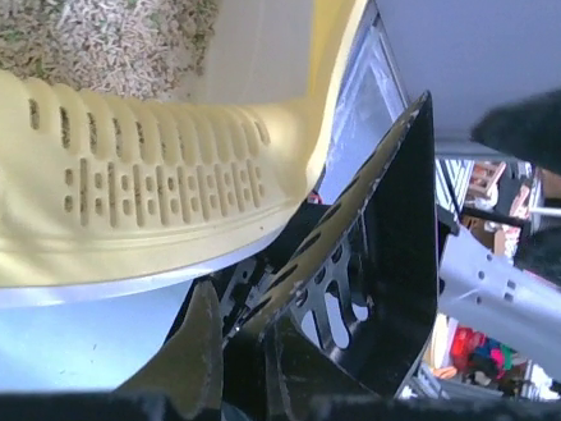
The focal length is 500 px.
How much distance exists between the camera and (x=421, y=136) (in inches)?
6.29

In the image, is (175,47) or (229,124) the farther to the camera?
(175,47)

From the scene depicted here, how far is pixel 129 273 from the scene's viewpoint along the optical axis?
0.21 meters

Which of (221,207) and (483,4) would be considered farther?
(483,4)

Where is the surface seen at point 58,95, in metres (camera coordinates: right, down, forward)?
(-0.083, -0.043, 0.183)

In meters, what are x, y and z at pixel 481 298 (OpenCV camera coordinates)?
(0.146, 0.065, 0.370)

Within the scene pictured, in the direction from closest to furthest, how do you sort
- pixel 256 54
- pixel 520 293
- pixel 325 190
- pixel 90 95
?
pixel 90 95 → pixel 256 54 → pixel 520 293 → pixel 325 190

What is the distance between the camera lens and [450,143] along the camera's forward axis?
2.278 feet

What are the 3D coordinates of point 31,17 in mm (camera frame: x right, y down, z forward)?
(-117, -90, 230)

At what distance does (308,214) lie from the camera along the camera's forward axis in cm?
41.4

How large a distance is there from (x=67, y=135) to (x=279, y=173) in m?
0.13

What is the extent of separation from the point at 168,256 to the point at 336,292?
0.261ft

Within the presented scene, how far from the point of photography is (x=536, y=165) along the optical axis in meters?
0.20

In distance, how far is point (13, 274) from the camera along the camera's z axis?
16.5 cm

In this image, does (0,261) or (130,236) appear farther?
(130,236)

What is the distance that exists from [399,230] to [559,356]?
0.944 feet

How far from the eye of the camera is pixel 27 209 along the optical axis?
16.1cm

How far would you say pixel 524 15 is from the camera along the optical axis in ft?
1.72

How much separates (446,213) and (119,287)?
25.1cm

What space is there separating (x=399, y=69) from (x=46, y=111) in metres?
0.55

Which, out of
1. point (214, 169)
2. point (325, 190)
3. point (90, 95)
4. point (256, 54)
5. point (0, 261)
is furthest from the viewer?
point (325, 190)

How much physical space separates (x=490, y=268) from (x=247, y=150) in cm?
21.8

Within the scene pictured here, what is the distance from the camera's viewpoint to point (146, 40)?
11.88 inches
